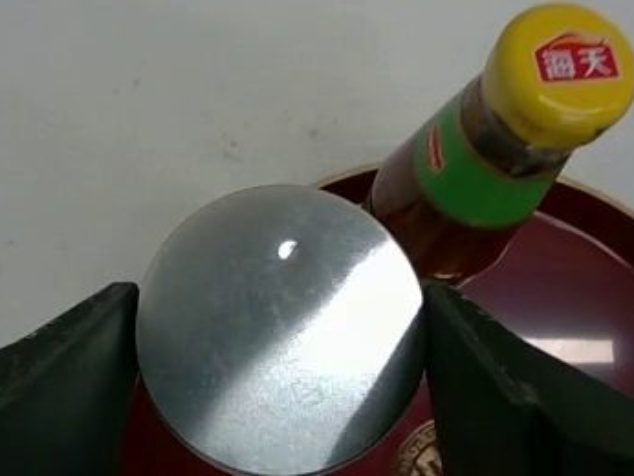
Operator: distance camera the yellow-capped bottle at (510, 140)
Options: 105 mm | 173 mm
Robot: 173 mm
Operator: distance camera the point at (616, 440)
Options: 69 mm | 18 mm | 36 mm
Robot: 69 mm
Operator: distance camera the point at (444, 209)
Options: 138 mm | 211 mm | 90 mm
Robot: 211 mm
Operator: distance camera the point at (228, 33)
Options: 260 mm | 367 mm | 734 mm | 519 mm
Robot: 367 mm
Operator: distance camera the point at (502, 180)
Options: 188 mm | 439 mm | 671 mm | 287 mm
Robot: 188 mm
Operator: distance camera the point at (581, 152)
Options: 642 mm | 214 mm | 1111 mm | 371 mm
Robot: 371 mm
